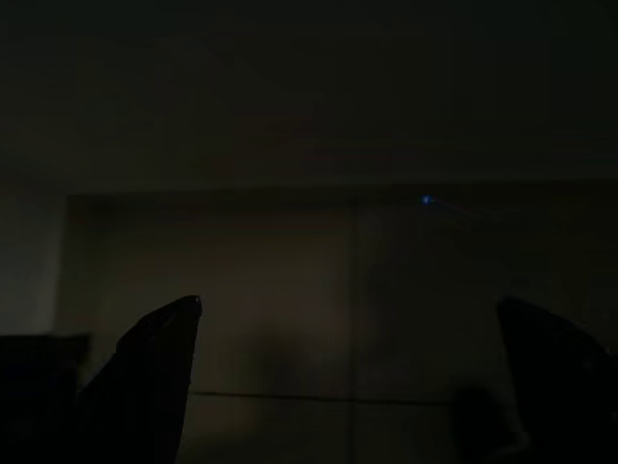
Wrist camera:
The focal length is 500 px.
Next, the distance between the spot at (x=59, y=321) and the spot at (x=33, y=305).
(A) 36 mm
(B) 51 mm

(B)

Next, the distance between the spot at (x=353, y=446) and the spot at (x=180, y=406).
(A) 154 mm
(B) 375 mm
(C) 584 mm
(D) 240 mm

(C)

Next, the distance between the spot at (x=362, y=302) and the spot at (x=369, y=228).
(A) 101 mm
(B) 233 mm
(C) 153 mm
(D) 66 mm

(A)

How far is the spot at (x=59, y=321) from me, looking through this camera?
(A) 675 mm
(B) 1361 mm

(A)

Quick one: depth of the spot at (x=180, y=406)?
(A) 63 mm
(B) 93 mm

(B)

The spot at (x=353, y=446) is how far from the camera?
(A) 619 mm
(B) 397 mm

(A)

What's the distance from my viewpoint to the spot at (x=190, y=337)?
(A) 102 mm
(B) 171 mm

(A)

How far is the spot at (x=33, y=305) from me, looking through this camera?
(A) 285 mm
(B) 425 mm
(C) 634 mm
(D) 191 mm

(C)

